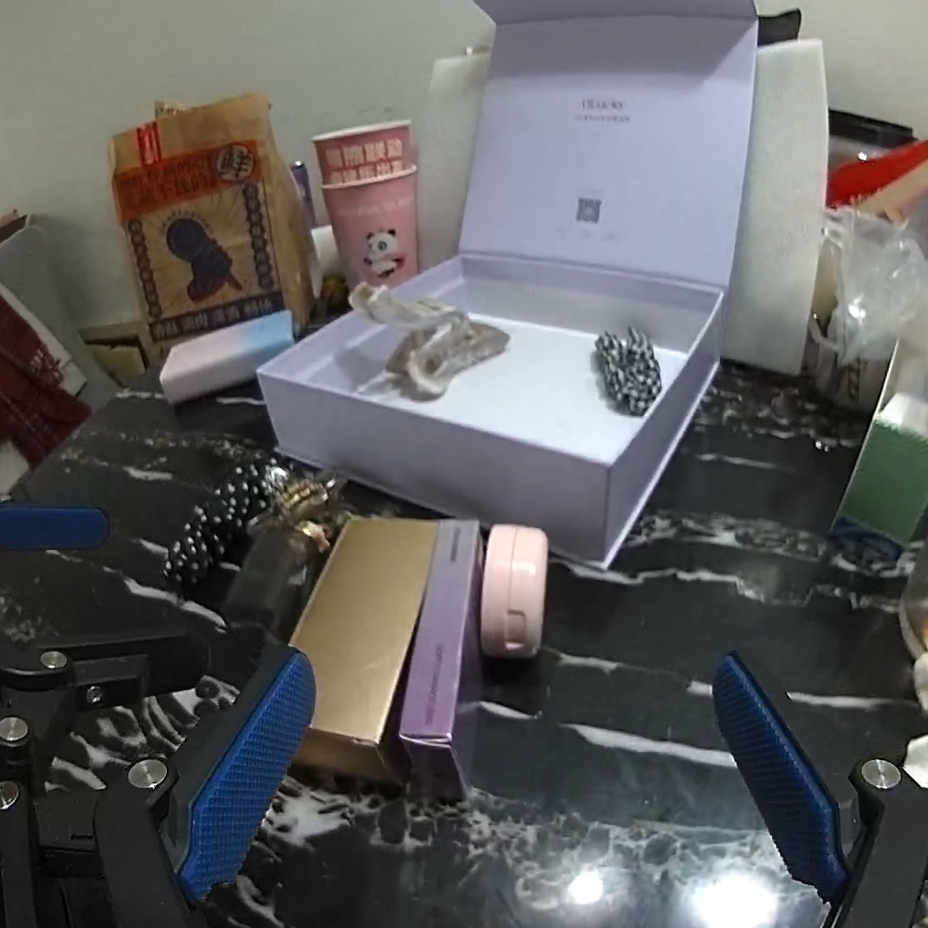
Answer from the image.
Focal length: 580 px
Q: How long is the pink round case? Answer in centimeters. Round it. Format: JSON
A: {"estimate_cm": 5}
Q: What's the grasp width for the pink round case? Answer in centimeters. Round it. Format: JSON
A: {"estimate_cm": 2}
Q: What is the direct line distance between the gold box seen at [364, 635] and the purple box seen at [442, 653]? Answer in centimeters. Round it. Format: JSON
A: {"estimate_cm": 4}
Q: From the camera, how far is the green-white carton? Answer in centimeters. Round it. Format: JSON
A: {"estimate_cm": 22}
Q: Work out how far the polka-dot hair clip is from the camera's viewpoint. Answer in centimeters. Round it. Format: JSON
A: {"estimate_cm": 26}
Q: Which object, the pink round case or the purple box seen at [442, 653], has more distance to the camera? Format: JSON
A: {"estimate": "pink round case"}
